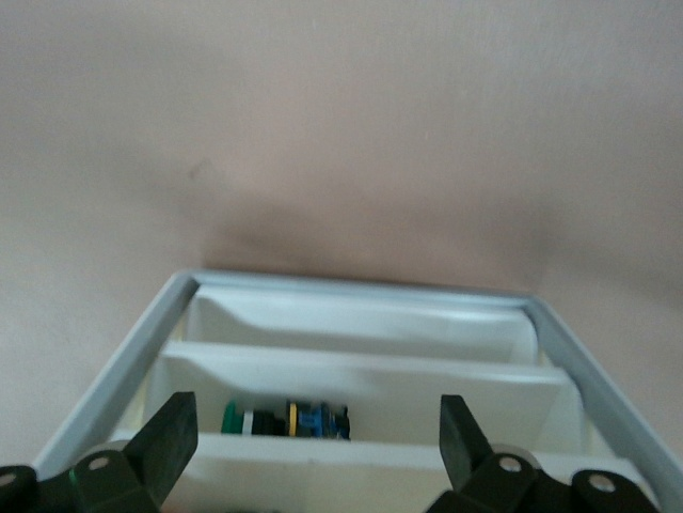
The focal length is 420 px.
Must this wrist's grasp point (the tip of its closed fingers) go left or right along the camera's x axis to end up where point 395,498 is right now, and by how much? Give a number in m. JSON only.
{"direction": "right", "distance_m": 0.035}

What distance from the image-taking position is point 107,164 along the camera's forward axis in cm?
28.5

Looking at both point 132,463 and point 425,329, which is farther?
point 425,329

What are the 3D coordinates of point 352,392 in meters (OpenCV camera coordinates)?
(0.005, 0.082, 0.258)

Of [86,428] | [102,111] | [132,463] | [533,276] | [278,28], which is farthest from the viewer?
[533,276]

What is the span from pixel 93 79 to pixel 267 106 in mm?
111

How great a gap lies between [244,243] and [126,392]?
0.134 m

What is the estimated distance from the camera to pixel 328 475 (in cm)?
19.0

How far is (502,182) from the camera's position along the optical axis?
28.6 centimetres

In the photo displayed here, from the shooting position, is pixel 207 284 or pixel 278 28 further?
pixel 207 284

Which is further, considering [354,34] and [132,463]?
[354,34]

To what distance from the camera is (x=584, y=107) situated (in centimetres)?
26.3

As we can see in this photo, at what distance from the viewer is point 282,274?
32.2 centimetres

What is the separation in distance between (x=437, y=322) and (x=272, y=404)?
13.4cm

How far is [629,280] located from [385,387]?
8.52 inches

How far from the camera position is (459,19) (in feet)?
0.794

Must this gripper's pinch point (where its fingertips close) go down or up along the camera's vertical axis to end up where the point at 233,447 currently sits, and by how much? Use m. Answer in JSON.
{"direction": "down", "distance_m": 0.022}

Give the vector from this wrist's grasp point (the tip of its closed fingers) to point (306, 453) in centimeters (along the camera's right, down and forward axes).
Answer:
(-0.7, 2.5, 2.3)

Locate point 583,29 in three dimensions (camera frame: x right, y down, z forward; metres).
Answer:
(0.141, -0.137, 0.243)

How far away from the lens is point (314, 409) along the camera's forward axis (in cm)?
26.0

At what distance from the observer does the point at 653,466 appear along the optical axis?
19.6 centimetres

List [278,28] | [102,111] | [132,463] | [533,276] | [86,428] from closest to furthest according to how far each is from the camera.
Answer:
[132,463] < [86,428] < [278,28] < [102,111] < [533,276]

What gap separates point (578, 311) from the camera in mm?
334

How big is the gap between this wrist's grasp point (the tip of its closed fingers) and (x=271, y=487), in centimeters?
6.2

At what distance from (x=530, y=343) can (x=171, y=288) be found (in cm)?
26.4

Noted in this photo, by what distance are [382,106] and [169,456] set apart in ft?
0.739

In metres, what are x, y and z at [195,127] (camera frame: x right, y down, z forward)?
(-0.099, -0.088, 0.273)
